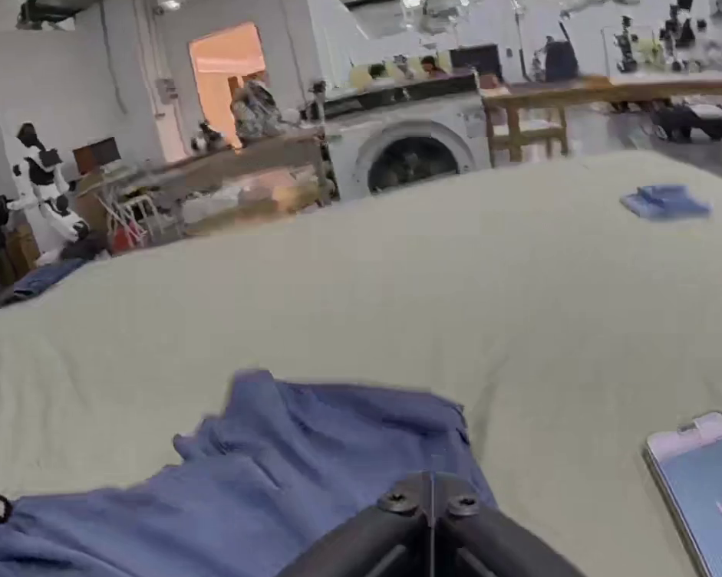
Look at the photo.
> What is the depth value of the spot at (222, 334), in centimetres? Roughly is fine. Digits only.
60
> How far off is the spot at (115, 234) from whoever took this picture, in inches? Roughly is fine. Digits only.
176
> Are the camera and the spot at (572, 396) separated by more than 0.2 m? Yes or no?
yes
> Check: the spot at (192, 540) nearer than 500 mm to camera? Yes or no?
yes
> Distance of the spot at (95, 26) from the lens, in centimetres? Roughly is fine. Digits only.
503
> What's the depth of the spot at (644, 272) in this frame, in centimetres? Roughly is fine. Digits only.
46
